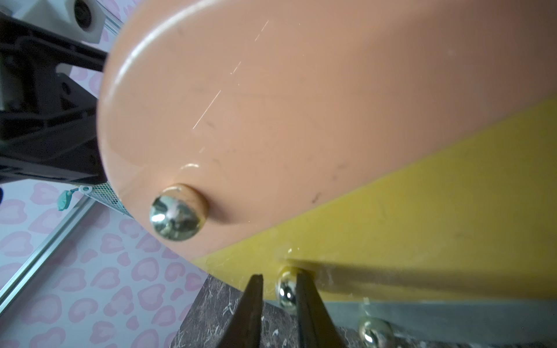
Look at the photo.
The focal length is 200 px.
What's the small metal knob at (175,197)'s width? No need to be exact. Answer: 0.02 m
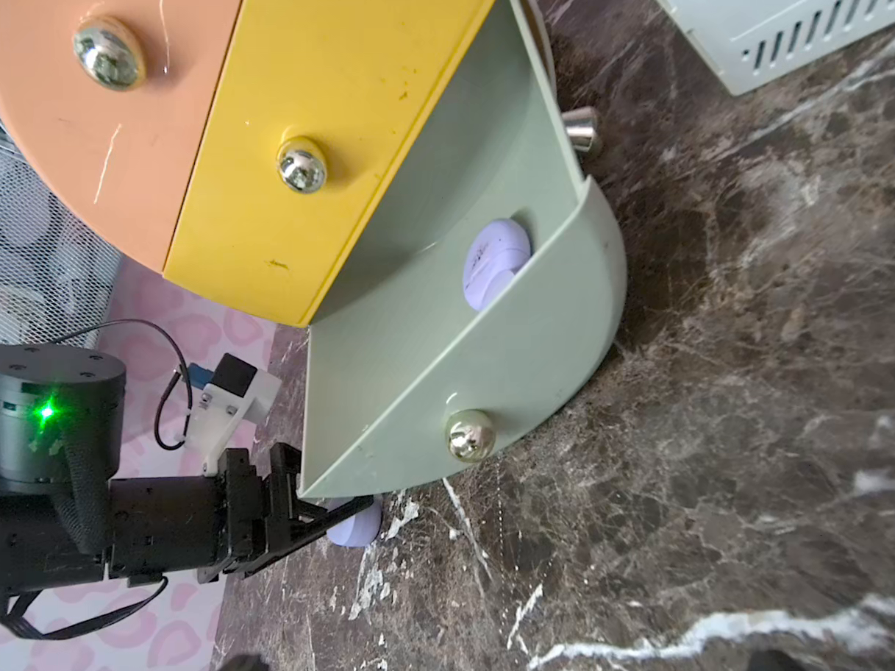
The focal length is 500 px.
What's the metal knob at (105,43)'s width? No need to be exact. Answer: 0.02 m
